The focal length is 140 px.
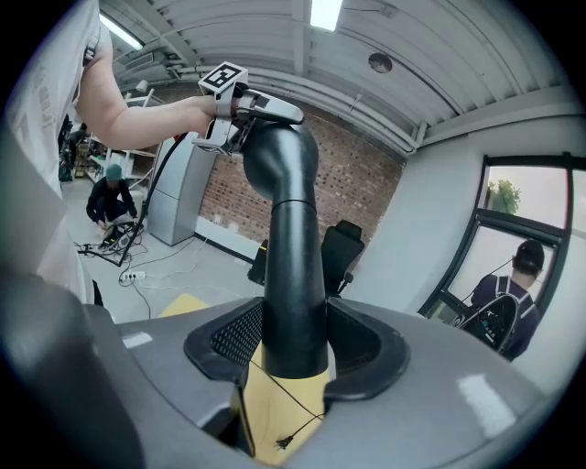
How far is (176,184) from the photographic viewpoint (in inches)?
51.43

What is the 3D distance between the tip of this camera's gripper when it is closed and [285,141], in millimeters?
186

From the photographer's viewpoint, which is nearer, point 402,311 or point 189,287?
point 402,311

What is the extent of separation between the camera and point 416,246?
1.17m

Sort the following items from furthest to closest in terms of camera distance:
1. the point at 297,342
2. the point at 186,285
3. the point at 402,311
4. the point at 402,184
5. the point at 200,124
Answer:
1. the point at 402,184
2. the point at 186,285
3. the point at 402,311
4. the point at 200,124
5. the point at 297,342

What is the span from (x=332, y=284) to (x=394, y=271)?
2.360 ft

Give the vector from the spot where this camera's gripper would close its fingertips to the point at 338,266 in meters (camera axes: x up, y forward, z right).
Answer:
(-0.368, 1.525, 0.549)

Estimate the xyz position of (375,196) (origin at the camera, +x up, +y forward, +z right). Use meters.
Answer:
(0.524, 1.836, 1.204)

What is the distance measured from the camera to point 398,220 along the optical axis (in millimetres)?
1560

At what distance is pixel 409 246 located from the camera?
124.7 cm

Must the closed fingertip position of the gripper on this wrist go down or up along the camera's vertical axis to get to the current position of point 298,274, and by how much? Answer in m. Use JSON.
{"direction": "up", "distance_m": 0.023}

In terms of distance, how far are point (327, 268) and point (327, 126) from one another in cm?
194.0

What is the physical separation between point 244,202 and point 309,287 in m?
2.05

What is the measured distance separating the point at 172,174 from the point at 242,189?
0.94 meters

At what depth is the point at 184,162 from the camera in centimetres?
123.6

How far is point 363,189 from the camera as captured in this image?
182.2 centimetres

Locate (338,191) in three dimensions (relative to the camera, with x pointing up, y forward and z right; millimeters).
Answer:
(563, 1849, 618)

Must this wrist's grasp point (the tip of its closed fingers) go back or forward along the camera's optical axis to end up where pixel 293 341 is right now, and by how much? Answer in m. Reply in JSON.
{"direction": "back", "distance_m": 0.024}

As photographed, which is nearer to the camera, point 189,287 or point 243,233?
point 189,287

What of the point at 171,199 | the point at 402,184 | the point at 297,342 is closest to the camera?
the point at 297,342

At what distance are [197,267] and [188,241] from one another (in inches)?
27.04

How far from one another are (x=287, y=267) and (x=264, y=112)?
0.746ft

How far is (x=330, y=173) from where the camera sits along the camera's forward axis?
5.891 ft

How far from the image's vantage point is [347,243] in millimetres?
1636

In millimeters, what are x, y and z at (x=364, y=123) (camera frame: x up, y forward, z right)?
(1453, 1442, 942)

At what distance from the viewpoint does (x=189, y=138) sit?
3.805 ft

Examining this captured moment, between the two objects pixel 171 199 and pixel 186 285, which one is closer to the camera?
pixel 186 285
